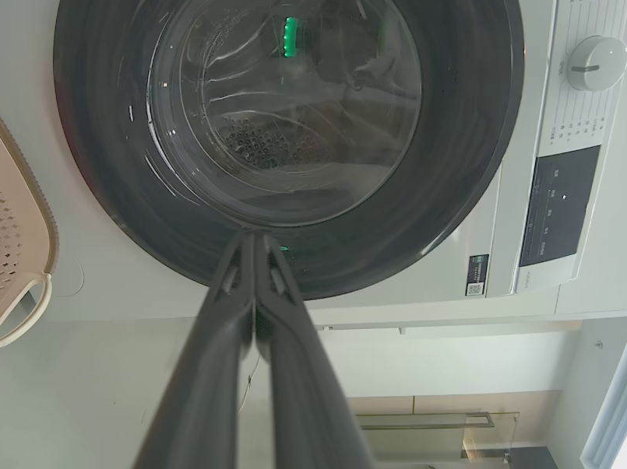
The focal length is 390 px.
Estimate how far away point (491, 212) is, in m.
0.436
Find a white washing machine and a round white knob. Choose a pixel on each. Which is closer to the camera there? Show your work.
White washing machine: at (312, 75), depth ≈ 42.6 cm
Round white knob: at (597, 63), depth ≈ 34.2 cm
Depths: 34.2 < 42.6
Closer: round white knob
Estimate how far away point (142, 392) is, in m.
0.897
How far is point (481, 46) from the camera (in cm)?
35.1
